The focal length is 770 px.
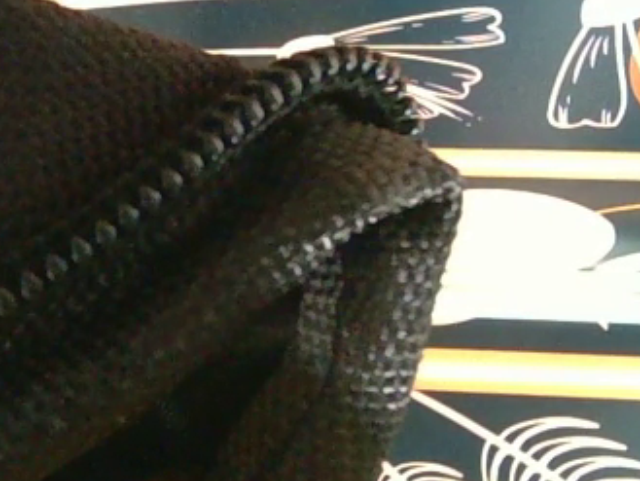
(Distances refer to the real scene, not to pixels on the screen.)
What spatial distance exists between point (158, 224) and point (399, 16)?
15.11 inches

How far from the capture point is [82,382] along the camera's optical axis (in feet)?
0.20

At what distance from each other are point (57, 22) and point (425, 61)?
0.41 m

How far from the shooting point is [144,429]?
0.262ft

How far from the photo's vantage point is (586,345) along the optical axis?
0.82 meters

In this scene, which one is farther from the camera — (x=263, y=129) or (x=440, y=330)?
(x=440, y=330)

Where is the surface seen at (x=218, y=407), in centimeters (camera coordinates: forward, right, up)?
(8.0, -1.1, -1.7)

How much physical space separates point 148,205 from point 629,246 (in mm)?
741

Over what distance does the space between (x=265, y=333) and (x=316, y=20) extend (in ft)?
1.23

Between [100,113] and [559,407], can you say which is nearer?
[100,113]

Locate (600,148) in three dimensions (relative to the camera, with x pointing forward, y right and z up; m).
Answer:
(0.563, 0.191, 0.063)

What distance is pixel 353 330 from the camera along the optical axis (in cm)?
6.7

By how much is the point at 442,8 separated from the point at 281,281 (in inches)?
14.99

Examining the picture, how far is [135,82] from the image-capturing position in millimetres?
66

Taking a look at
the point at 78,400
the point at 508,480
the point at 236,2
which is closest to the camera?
the point at 78,400

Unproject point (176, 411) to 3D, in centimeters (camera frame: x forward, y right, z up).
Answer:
(7.9, -1.5, -1.8)

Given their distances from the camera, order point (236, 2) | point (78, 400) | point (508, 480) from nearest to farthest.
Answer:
1. point (78, 400)
2. point (236, 2)
3. point (508, 480)

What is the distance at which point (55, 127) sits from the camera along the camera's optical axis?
0.209 ft

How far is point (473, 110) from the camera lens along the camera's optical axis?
51.6 centimetres

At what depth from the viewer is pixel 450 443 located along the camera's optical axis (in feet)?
2.58

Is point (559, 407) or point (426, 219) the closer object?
point (426, 219)

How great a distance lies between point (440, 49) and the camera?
1.481ft
